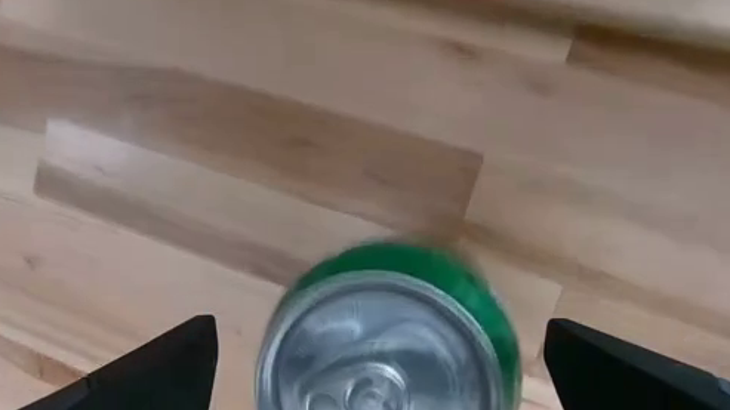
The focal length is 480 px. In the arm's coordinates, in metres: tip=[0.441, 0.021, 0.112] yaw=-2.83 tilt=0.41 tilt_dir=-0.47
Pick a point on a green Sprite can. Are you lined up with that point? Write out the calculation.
Green Sprite can: pixel (387, 379)
Spot straight below the gripper: (394, 334)
Error right in the image ≈ -0.001 m
Error up in the image ≈ -0.009 m
Image right, in the arm's axes = (cos(yaw), sin(yaw)) = (cos(-2.83), sin(-2.83)) = (-0.952, -0.307)
Image up, in the arm's axes = (-sin(yaw), cos(yaw)) = (0.307, -0.952)
Move = error right · image right + error up · image up = -0.001 · (-0.952, -0.307) + (-0.009) · (0.307, -0.952) = (-0.002, 0.009) m
New position = tip + move = (0.441, 0.021) + (-0.002, 0.009) = (0.439, 0.030) m
Distance to move = √((-0.002)² + 0.009²) = 0.009 m
Lined up (within 0.02 m)? 0.009 < 0.02, so yes
